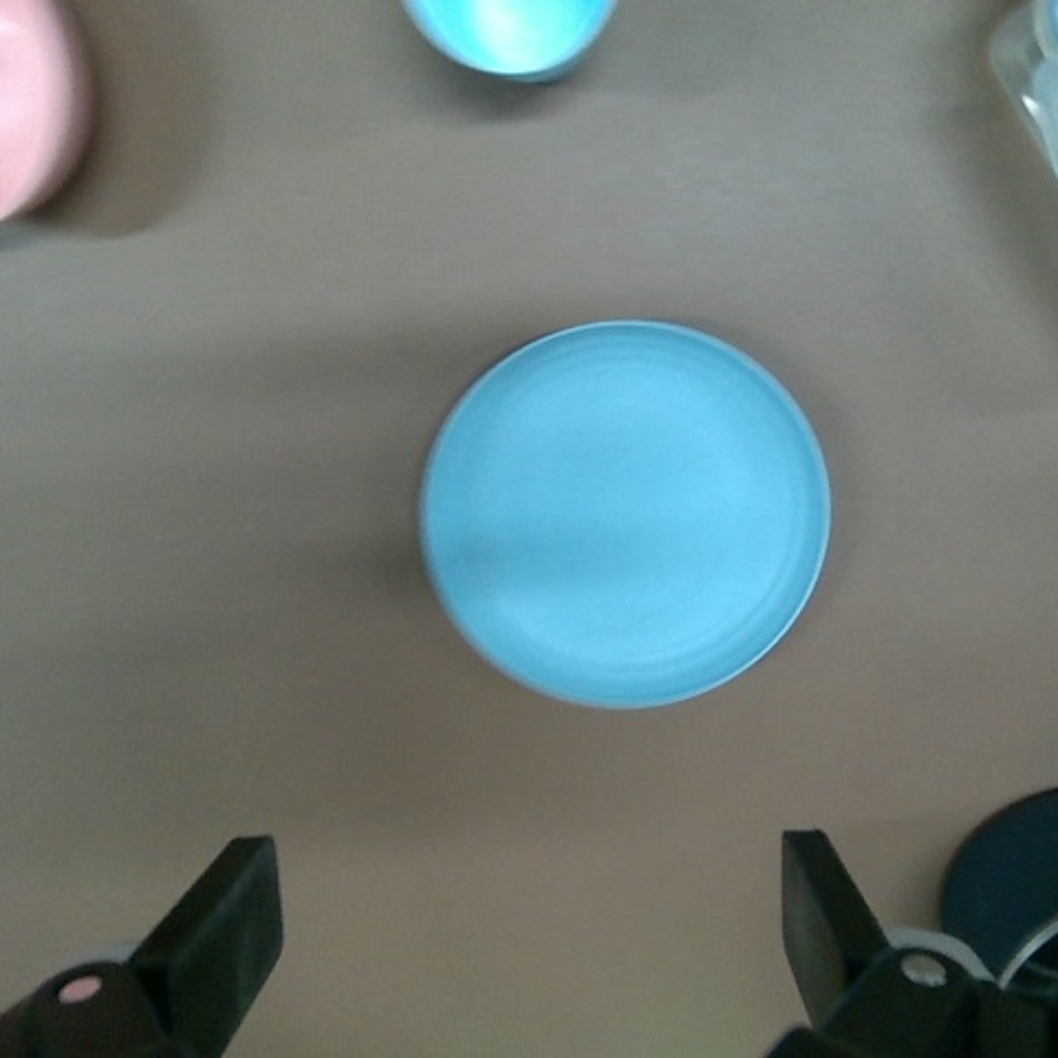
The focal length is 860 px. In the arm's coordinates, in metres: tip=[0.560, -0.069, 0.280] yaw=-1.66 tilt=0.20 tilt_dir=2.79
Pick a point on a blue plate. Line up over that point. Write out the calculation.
Blue plate: at (627, 514)
Spot straight below the gripper: (591, 478)
Gap right in the picture ≈ 0.018 m
Gap up in the picture ≈ -0.019 m
Picture right, in the arm's axes = (cos(yaw), sin(yaw)) = (cos(-1.66), sin(-1.66)) = (-0.089, -0.996)
Picture up, in the arm's axes = (-sin(yaw), cos(yaw)) = (0.996, -0.089)
Move = gap right · picture right + gap up · picture up = 0.018 · (-0.089, -0.996) + (-0.019) · (0.996, -0.089) = (-0.021, -0.016) m
Target = tip + move = (0.560, -0.069) + (-0.021, -0.016) = (0.539, -0.085) m
Distance to move = √((-0.021)² + (-0.016)²) = 0.026 m
Already lined up (within 0.02 m)? 0.026 ≥ 0.02, so no
